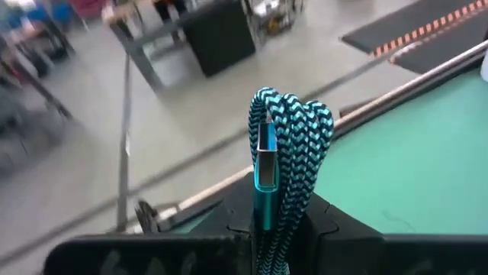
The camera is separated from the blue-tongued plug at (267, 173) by 6.7 cm.
